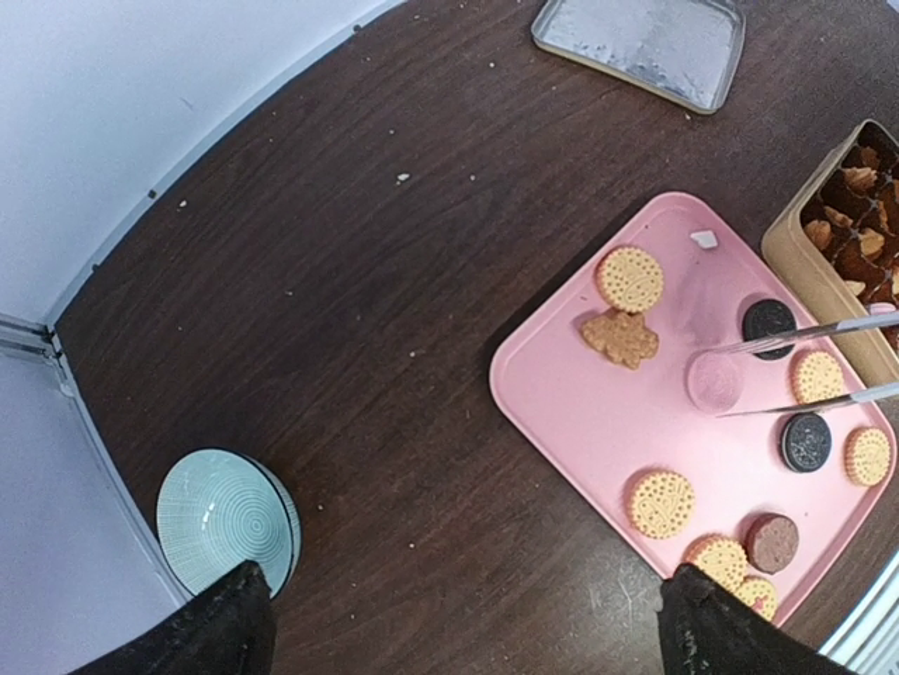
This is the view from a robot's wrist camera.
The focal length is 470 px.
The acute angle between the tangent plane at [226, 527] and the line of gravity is 63 deg.
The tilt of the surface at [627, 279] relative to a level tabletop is 1 deg.
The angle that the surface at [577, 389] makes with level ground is 0 deg.
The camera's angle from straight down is 13 deg.
